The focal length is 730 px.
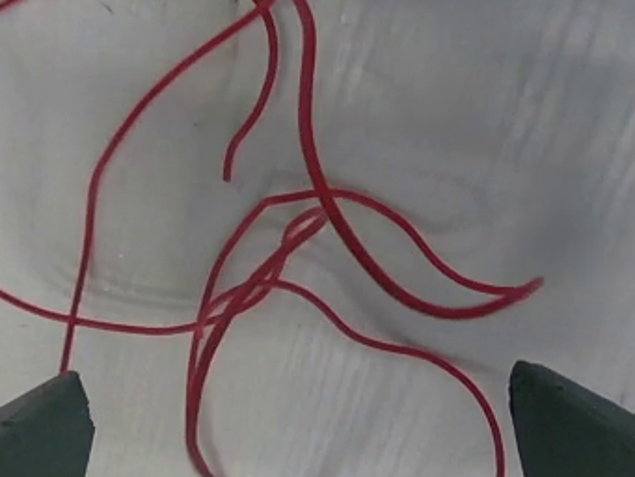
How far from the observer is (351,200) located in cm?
16.8

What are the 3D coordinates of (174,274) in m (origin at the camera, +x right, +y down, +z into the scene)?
(-0.036, 0.009, 0.180)

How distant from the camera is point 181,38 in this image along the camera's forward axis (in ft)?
0.538

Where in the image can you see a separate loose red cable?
(269,269)

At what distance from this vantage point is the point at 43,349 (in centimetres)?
19.2

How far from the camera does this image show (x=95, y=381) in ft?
0.631

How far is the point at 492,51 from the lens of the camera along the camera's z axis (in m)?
0.154

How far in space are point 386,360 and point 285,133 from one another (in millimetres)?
60

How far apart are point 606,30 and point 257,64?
72 mm

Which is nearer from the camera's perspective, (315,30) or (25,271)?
(315,30)

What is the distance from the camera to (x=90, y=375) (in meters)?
0.192

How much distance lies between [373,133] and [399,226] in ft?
0.072

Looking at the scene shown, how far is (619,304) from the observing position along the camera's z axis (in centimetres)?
16.4

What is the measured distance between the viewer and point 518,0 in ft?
0.495

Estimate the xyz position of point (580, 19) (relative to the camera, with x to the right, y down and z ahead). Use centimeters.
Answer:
(5.3, -4.4, 15.0)

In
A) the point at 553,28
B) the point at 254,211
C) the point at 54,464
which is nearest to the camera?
the point at 54,464

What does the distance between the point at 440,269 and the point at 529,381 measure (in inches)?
1.54
